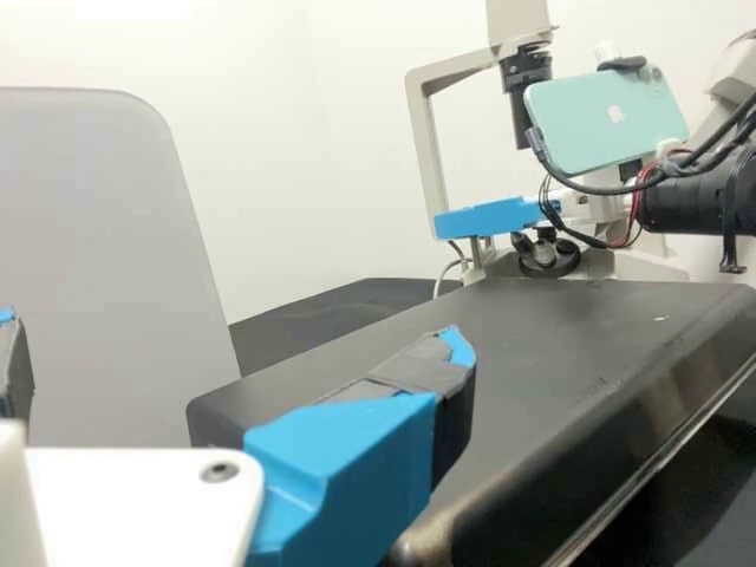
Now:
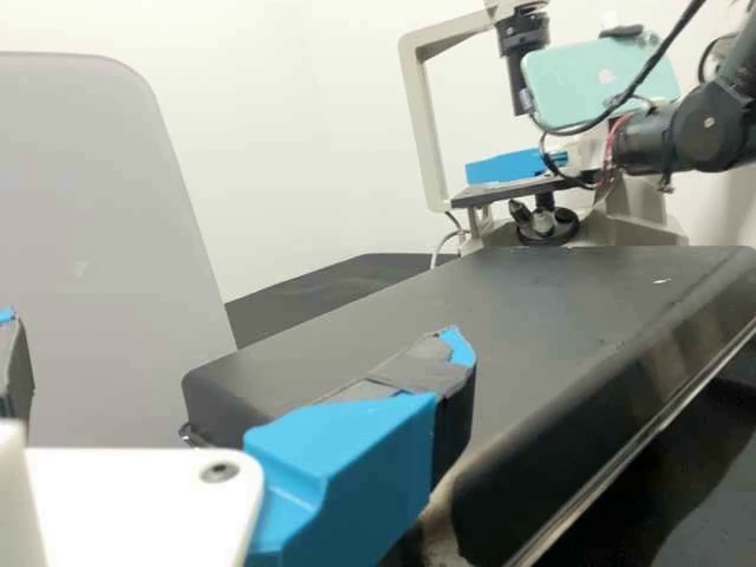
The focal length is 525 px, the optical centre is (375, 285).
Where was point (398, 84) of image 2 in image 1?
[404, 114]
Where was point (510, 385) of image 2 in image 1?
[511, 422]
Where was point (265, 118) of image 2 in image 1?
[273, 145]
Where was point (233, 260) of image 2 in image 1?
[237, 283]
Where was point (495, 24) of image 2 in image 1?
[499, 61]
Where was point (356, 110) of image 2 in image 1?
[362, 138]
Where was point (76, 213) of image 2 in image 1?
[89, 242]
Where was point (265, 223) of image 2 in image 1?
[270, 247]
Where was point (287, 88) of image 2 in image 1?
[295, 116]
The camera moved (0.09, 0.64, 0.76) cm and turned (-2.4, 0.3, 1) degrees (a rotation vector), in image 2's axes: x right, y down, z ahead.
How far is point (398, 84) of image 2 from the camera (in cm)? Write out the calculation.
Match in image 1: (404, 114)
Lens distortion: small
With the camera's turn undone = (404, 114) rotated by (2.4, -0.3, -1) degrees = (398, 89)
Disparity in y = 89 - 84 = 5 px, too small to triangulate
Depth ≈ 119.1 cm
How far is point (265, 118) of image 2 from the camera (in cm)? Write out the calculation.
Match in image 1: (273, 145)
Lens distortion: small
With the camera's turn undone = (273, 145) rotated by (2.4, -0.3, -1) degrees = (266, 123)
Disparity in y = 123 - 118 = 5 px, too small to triangulate
Depth ≈ 124.0 cm
